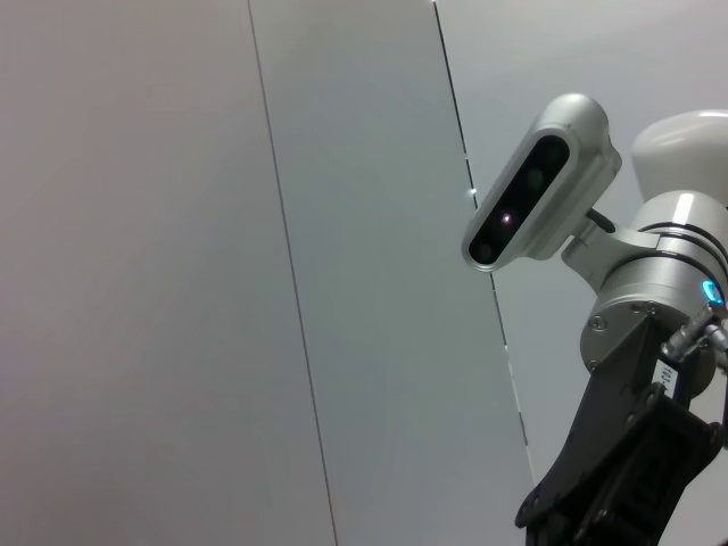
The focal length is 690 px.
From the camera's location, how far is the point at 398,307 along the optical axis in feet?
2.421

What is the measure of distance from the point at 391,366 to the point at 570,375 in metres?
0.274

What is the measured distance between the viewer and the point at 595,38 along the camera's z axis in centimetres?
84.7

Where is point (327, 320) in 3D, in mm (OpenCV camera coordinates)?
(-28, 42, 647)

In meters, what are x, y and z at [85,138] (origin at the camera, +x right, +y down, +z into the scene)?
(-0.189, -0.097, 0.489)

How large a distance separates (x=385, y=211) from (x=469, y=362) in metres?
0.213

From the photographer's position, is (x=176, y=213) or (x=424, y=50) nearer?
(x=176, y=213)

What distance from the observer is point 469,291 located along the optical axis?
2.815 ft

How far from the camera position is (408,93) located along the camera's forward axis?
0.845m

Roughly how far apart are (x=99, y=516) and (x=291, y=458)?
0.173m

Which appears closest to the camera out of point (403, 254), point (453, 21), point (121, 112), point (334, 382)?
point (121, 112)

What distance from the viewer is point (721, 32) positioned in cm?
78.8

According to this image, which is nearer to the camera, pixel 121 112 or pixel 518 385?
pixel 121 112

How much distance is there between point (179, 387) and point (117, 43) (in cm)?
26.3

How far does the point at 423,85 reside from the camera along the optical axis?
2.880 ft

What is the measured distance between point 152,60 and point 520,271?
52.4cm

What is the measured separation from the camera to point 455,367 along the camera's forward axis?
0.797 meters

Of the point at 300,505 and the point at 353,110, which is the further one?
the point at 353,110

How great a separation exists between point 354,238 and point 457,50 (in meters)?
0.364

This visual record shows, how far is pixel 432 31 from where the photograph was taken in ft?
3.036

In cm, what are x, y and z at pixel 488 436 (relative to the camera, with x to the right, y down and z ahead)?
(15.6, 18.9, 82.1)

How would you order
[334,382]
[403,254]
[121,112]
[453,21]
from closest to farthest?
[121,112], [334,382], [403,254], [453,21]

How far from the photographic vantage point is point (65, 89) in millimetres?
486
